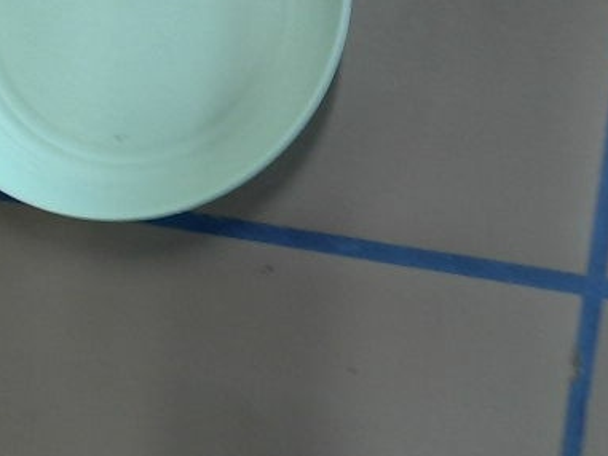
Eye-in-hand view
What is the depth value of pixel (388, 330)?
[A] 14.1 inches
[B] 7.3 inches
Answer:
[A] 14.1 inches
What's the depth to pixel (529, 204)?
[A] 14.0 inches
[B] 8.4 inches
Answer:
[A] 14.0 inches
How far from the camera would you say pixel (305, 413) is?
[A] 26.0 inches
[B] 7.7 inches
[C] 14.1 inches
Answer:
[C] 14.1 inches
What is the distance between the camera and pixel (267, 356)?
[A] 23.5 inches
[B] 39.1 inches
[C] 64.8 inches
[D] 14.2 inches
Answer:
[D] 14.2 inches
